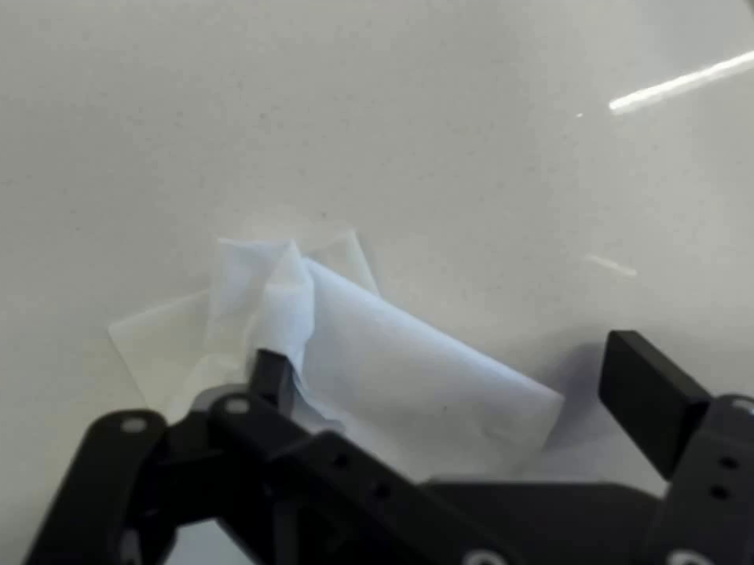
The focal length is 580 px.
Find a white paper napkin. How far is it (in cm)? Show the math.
Location: (450, 417)
Edge pixels: (166, 304), (561, 399)
Span in the image = sqrt((561 - 166)^2 + (399 - 304)^2) = 406 px
Real span ≈ 12.2 cm
Depth = focal length * real span / span in the image = 580 * 12.2 / 406 = 17.4 cm
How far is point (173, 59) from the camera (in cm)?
15.6
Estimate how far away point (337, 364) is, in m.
0.17
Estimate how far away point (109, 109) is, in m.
0.16
